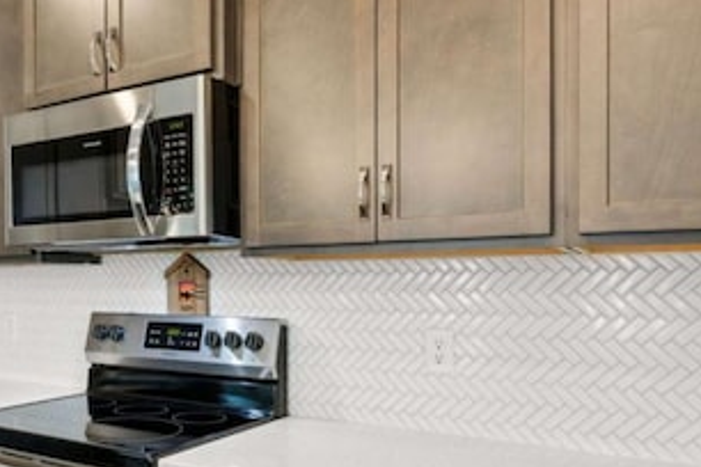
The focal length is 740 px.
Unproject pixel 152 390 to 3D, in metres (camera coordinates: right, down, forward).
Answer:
(-0.62, 0.50, 2.26)

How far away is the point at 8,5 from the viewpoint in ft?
7.89

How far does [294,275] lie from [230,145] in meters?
0.47

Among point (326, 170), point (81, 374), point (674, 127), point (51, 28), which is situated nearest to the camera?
point (674, 127)

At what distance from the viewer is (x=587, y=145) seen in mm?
1587

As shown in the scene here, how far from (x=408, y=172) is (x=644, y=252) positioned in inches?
21.6

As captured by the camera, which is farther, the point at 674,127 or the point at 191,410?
the point at 191,410

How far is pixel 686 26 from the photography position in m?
1.53

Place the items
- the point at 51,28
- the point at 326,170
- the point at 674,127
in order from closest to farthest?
the point at 674,127, the point at 326,170, the point at 51,28

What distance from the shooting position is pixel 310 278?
219 centimetres

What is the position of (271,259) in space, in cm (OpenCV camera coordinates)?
(-24, 8, 223)

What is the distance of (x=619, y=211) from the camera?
5.10ft

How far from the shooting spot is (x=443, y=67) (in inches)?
68.1

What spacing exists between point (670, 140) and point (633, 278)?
415 millimetres

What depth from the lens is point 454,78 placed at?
1.72 m

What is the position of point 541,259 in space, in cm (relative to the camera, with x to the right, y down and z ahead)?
(44, 7, 193)

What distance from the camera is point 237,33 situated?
195 centimetres

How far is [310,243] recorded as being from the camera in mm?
1845

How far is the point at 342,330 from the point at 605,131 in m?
0.89

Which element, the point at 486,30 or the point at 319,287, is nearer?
the point at 486,30

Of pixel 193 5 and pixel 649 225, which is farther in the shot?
pixel 193 5

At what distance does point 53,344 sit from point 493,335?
161cm

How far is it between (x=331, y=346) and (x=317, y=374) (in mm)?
93
